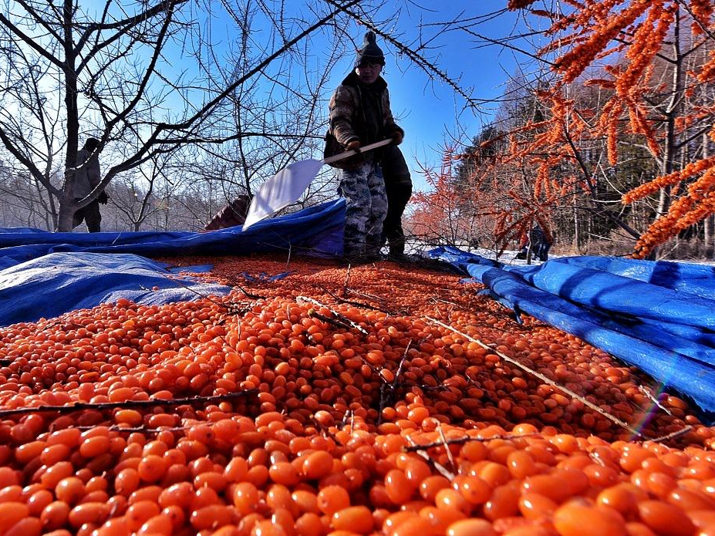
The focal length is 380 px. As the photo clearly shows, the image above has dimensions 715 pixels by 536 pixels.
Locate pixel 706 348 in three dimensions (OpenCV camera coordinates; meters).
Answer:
(1.52, 0.35, 1.71)

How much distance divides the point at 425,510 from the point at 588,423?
864mm

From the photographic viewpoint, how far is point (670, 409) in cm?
143

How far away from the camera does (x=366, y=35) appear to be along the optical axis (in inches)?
183

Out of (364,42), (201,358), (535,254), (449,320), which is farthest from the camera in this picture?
(535,254)

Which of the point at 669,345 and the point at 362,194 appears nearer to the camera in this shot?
the point at 669,345

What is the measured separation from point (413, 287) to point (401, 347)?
171 cm

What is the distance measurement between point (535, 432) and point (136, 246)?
4.17 metres

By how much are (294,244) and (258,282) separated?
6.48 feet

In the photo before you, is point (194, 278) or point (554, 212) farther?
point (554, 212)

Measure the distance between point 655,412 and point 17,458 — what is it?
1913mm

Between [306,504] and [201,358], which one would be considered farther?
[201,358]

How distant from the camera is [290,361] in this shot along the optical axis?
1349 millimetres

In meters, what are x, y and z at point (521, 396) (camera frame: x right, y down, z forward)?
(0.58, 0.46, 1.37)

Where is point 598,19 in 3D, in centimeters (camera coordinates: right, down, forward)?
(140, -145, 226)

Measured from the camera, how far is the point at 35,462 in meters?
0.78

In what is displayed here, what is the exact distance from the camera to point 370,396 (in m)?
1.30

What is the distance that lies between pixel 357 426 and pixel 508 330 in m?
1.48

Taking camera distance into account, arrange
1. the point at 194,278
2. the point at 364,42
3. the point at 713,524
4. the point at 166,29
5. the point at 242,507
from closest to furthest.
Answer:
the point at 713,524 → the point at 242,507 → the point at 194,278 → the point at 166,29 → the point at 364,42

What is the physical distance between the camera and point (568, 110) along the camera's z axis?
9.14ft

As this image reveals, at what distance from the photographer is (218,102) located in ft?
15.0

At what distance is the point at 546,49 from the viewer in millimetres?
2456

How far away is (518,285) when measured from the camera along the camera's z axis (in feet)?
9.28
